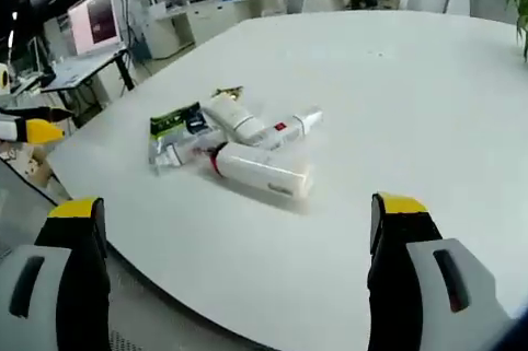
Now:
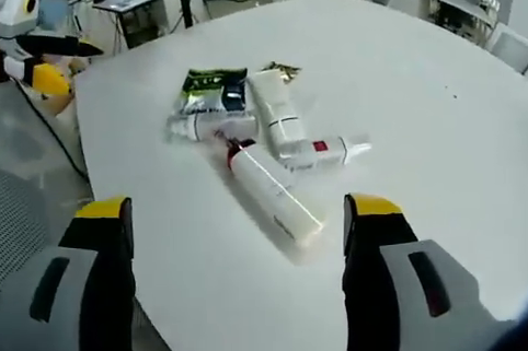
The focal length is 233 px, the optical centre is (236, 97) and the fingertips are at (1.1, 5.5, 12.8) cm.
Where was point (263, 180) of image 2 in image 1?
[246, 162]
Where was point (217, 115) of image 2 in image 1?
[189, 138]
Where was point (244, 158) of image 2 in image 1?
[225, 154]
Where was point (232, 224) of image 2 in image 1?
[237, 209]
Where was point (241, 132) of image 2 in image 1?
[214, 141]
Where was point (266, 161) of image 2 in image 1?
[243, 151]
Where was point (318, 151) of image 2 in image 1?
[279, 130]
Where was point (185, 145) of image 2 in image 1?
[173, 171]
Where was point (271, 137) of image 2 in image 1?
[238, 138]
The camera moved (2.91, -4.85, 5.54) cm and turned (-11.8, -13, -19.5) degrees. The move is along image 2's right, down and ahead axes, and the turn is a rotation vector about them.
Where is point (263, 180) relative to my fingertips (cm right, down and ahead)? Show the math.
Same point in image 1: (246, 162)
Lens distortion: small
Without the rotation = (246, 162) rotated by (11.8, 13, 19.5) degrees = (284, 123)
Parallax in y = 123 - 180 = -57 px
Pixels from centre = 123 - 97 = 26 px
Depth = (focal length * move down - pixels from centre * move ahead) / parallax = (233 * (-4.85) - 26 * 5.54) / (-57) = (-1130.05 - 144.04) / (-57) = -1274.09 / (-57) = 22.4 cm
Right of the camera ~ 2.7 cm
Down from the camera ~ 8.4 cm
Offset = (right, down, depth) - fingertips = (2.7, 8.4, 22.4) - (1.1, 5.5, 12.8) = (1.6, 2.9, 9.6) cm
If I closed now, would that point be between the fingertips? no
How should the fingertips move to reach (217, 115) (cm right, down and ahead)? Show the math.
Same point in image 1: (189, 138)
Lens distortion: small
Without the rotation = (189, 138) rotated by (11.8, 13, 19.5) degrees = (239, 81)
Parallax in y = 81 - 115 = -34 px
Pixels from centre = 81 - 97 = -16 px
Depth = (focal length * move down - pixels from centre * move ahead) / parallax = (233 * (-4.85) - (-16) * 5.54) / (-34) = (-1130.05 - (-88.64)) / (-34) = -1041.41 / (-34) = 30.6 cm
Right of the camera = (x - centre x) * depth / focal length = (217 - 236) * 30.6 / 233 = -2.5 cm
Down from the camera = (y - centre y) * depth / focal length = (115 - 97) * 30.6 / 233 = 2.4 cm
Offset = (right, down, depth) - fingertips = (-2.5, 2.4, 30.6) - (1.1, 5.5, 12.8) = (-3.6, -3.1, 17.8) cm
If I closed now, would that point be between the fingertips? no
